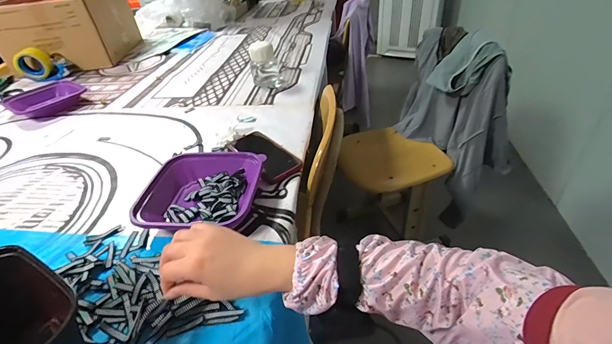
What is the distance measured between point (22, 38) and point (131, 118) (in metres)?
1.06

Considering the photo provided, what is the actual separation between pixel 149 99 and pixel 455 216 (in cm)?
135.1

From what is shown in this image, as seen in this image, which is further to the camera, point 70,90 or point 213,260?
point 70,90

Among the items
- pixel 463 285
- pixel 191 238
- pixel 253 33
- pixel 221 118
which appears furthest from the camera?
pixel 253 33

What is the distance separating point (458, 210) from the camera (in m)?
1.45

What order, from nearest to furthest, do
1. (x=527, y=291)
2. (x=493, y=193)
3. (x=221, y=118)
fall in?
(x=527, y=291)
(x=221, y=118)
(x=493, y=193)

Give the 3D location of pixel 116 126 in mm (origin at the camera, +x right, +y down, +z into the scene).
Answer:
(-535, -129, 905)

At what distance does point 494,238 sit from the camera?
1.56 metres

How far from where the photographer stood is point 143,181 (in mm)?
655

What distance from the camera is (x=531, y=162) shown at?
1.59m

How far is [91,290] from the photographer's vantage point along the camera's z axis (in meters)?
0.45

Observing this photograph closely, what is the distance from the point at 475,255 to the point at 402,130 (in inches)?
48.40

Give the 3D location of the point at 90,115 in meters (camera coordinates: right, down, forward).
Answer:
(-0.668, -0.175, 0.994)

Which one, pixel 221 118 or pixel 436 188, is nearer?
pixel 221 118

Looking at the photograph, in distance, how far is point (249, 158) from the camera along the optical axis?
24.02 inches

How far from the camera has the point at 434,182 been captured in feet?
4.19

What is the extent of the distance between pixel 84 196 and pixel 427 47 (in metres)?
1.29

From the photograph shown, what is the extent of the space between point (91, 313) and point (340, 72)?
1652 millimetres

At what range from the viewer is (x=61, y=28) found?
1.46 meters

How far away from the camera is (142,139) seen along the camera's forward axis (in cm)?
82.1

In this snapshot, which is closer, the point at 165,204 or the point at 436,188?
the point at 165,204

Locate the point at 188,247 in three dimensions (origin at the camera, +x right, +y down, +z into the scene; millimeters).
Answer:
(-130, 84, 356)

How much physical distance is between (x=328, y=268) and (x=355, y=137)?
3.620ft
